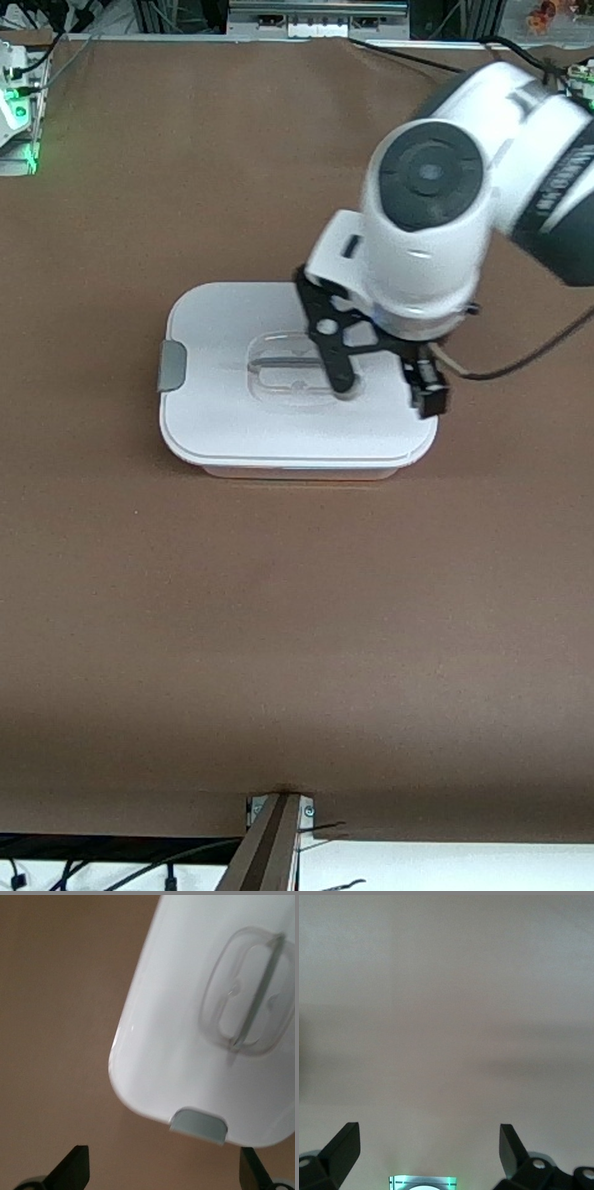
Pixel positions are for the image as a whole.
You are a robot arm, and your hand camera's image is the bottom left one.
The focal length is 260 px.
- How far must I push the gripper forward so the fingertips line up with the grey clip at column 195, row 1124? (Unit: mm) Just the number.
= 123
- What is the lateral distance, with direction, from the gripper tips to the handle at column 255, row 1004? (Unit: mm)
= right by 87
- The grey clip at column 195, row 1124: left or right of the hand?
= right
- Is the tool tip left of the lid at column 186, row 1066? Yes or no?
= yes
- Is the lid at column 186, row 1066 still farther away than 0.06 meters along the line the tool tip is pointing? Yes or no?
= yes
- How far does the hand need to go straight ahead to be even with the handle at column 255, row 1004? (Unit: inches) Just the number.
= 4.5
